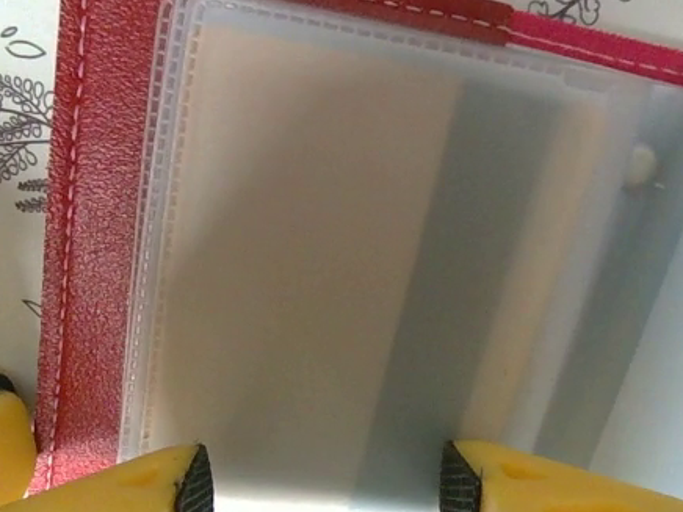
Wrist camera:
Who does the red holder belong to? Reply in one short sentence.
I can't tell from the photo who owns it.
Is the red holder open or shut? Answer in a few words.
It's open.
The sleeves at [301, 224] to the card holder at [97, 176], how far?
31 millimeters
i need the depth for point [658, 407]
94 millimeters
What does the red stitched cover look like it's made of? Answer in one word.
Leather
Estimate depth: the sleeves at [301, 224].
85 millimeters
